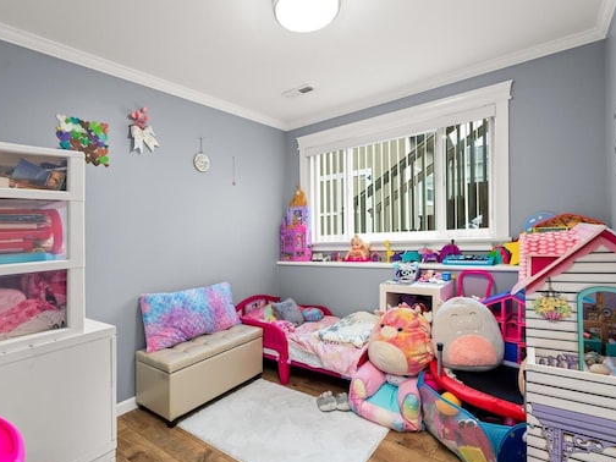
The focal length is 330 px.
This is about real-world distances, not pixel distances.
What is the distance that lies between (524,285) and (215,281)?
8.73 ft

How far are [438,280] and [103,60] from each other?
124 inches

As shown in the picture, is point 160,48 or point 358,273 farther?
point 358,273

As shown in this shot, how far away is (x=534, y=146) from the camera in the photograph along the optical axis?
101 inches

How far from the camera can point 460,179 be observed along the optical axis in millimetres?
2999

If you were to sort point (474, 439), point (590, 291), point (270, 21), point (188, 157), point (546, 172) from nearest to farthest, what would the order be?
1. point (590, 291)
2. point (474, 439)
3. point (270, 21)
4. point (546, 172)
5. point (188, 157)

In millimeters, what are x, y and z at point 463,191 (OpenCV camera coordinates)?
(1398, -356, 2978)

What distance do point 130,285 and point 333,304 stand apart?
6.48 feet

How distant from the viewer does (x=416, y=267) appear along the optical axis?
2.91m

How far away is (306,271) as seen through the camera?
3.74 m

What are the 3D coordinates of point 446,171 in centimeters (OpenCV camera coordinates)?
(128, -55, 307)

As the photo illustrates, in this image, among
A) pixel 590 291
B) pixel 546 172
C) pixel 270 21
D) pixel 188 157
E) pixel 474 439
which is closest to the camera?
pixel 590 291

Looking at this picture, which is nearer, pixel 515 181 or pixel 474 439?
pixel 474 439

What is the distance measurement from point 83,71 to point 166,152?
0.78m

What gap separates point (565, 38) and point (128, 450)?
403cm

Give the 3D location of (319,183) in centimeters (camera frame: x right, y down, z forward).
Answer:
(14, -56, 392)

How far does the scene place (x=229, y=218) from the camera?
3363 millimetres

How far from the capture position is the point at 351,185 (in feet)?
12.2

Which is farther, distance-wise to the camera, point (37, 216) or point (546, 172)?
point (546, 172)

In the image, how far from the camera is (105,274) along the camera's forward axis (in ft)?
7.89

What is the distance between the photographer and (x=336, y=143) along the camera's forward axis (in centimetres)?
366

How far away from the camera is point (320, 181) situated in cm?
391

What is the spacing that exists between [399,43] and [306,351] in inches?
98.2
